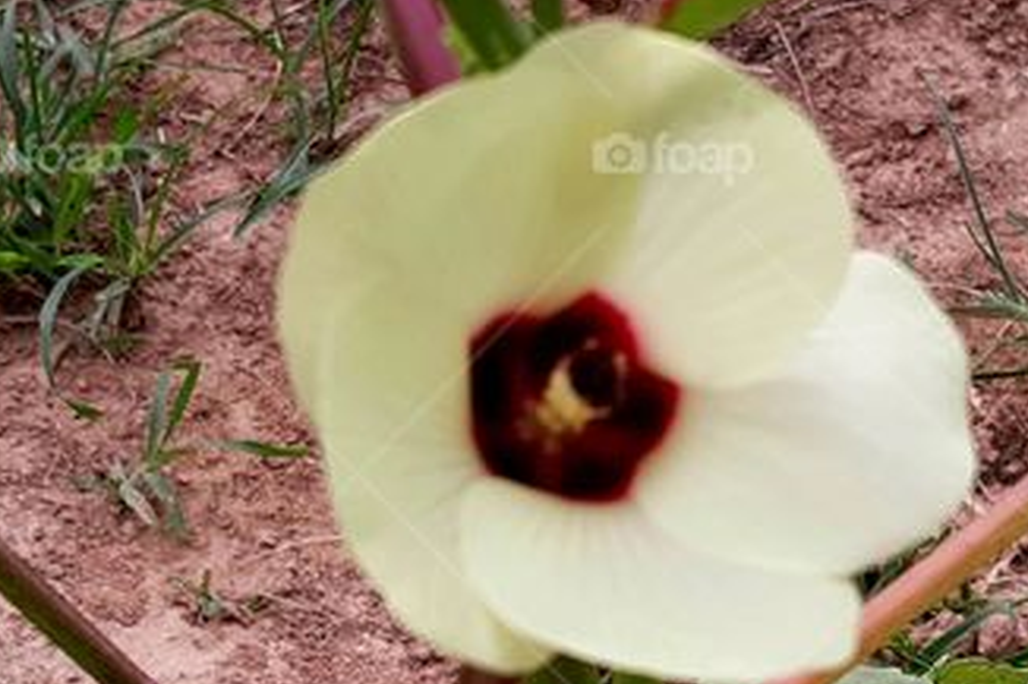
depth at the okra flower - 27.1 centimeters
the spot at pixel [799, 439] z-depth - 26.4 centimeters
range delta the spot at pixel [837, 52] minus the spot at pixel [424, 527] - 41.7 centimeters
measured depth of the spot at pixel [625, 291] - 26.8 centimeters
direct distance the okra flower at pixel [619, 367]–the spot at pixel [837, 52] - 40.7 centimeters
